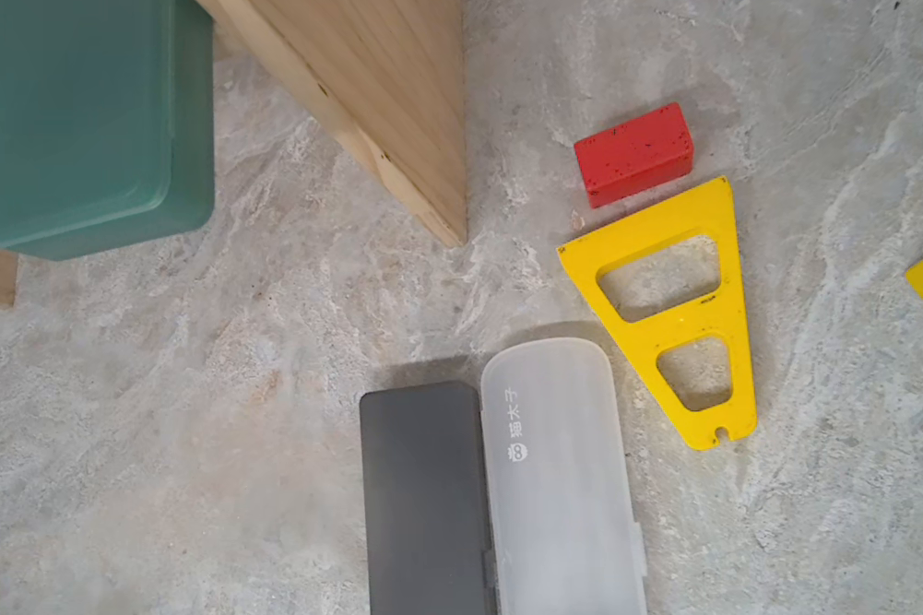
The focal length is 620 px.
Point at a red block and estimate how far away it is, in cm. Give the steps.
Pixel: (634, 152)
Edges: (582, 176), (691, 135)
Size in the image = sqrt((691 - 582)**2 + (176 - 135)**2) = 116 px
Physical size ~ 6.0 cm
Depth = focal length * physical size / size in the image = 620 * 6.0 / 116 = 32.1 cm
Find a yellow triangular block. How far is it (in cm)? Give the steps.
Pixel: (703, 215)
Edges: (640, 210), (737, 440)
Size in the image = sqrt((737 - 640)**2 + (440 - 210)**2) = 250 px
Physical size ~ 12.6 cm
Depth = focal length * physical size / size in the image = 620 * 12.6 / 250 = 31.2 cm
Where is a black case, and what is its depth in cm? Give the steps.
Pixel: (435, 581)
Edges: (369, 587), (495, 581)
Size in the image = sqrt((495 - 369)**2 + (587 - 581)**2) = 126 px
Physical size ~ 7.2 cm
Depth = focal length * physical size / size in the image = 620 * 7.2 / 126 = 35.4 cm
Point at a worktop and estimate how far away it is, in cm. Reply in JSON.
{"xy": [176, 521], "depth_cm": 43.0}
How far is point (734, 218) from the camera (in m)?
0.329
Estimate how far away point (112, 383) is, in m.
0.466
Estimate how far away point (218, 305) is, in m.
0.445
